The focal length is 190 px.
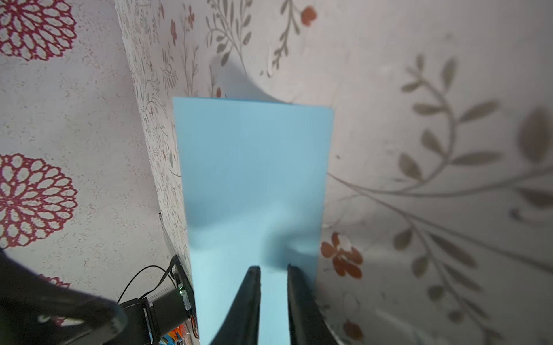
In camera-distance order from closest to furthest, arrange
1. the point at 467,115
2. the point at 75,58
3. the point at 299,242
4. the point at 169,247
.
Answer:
1. the point at 467,115
2. the point at 299,242
3. the point at 75,58
4. the point at 169,247

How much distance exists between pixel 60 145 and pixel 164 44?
19.11 inches

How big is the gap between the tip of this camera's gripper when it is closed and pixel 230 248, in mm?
35

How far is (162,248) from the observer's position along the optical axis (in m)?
0.660

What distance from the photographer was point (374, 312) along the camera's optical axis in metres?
0.065

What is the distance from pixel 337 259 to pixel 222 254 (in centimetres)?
7.9

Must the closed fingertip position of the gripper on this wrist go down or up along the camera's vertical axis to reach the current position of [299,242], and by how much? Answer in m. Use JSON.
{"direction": "up", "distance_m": 0.020}

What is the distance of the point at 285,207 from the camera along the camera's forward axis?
8.5 cm

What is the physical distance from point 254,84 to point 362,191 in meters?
0.064

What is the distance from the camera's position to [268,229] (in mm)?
95

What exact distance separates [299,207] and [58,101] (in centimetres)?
63.8

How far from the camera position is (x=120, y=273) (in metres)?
0.596

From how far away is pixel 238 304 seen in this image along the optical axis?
2.71 inches

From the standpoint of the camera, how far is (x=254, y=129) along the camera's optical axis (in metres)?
0.084

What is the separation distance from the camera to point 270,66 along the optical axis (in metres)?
0.080

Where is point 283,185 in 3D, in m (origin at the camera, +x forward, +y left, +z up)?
(0.082, -0.004, -0.007)

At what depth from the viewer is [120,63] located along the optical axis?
490 mm

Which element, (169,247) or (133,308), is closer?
(133,308)

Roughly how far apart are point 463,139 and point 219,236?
117mm

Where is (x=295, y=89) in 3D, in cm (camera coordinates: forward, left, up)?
(7.2, -0.7, 2.7)

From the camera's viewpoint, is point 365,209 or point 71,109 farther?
point 71,109

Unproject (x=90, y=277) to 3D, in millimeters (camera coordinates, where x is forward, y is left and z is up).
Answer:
(550, 528, -295)

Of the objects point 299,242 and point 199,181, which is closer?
point 299,242

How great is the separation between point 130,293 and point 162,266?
10.7 cm

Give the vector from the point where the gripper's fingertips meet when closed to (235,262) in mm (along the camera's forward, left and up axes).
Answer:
(25, 24, -4)

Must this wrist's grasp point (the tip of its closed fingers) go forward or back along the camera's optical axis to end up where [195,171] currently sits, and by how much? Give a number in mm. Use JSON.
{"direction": "forward", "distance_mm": 18}

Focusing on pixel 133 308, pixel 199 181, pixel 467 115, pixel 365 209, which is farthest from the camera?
pixel 133 308
